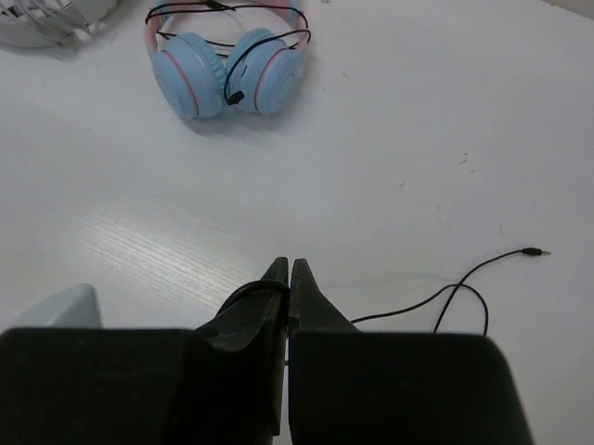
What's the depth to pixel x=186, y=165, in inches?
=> 15.1 in
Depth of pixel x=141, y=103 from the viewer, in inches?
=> 15.8 in
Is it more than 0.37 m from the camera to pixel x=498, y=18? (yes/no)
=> yes
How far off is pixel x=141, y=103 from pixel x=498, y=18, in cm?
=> 47.2 cm
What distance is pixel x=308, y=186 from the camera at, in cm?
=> 38.7 cm
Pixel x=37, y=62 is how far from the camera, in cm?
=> 40.6 cm
